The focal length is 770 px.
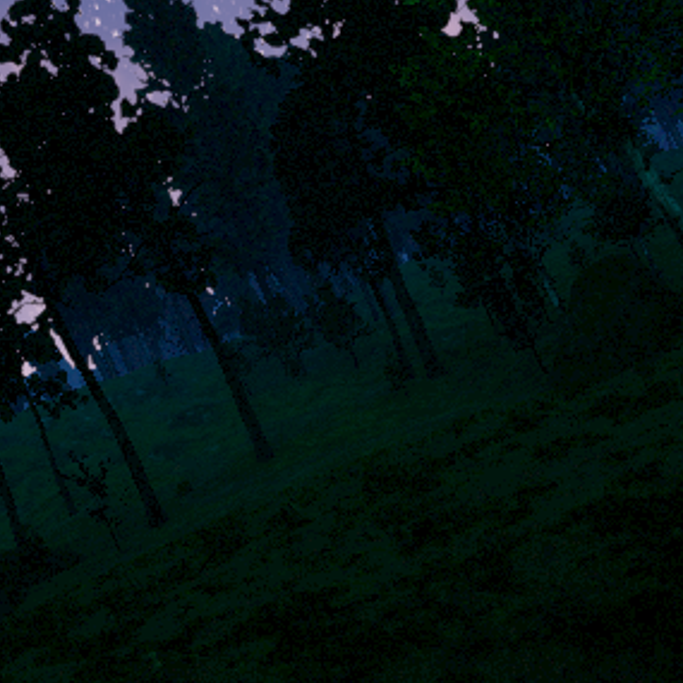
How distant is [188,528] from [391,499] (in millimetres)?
15926

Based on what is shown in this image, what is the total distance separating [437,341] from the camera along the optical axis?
242 ft

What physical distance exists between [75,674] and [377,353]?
199 ft

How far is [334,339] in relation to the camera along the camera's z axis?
75.4 metres

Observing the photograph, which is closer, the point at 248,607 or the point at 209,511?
the point at 248,607

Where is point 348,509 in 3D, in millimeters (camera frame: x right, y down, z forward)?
(240, 6559, 29654)

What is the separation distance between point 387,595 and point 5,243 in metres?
42.7

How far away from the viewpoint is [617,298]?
125 ft

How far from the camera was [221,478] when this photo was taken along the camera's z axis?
2139 inches

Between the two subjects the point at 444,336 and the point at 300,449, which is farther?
the point at 444,336

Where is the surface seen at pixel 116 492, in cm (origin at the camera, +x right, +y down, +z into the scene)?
(-1970, 1328, 6448)

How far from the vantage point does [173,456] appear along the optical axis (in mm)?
71194

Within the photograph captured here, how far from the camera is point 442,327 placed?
251 feet

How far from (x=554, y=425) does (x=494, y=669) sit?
63.1 ft

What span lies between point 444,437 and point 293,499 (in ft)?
25.0

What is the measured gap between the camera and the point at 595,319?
1512 inches

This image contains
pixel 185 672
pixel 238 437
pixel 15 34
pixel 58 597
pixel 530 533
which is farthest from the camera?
pixel 238 437

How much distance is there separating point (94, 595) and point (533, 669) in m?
25.5

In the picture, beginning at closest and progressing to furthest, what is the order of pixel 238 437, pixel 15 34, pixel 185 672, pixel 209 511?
1. pixel 185 672
2. pixel 209 511
3. pixel 15 34
4. pixel 238 437

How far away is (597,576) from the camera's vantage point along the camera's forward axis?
15021 millimetres

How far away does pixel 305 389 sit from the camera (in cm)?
7339

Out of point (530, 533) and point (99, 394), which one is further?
point (99, 394)

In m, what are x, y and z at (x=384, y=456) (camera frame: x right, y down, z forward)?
(2.00, 5.62, 37.26)
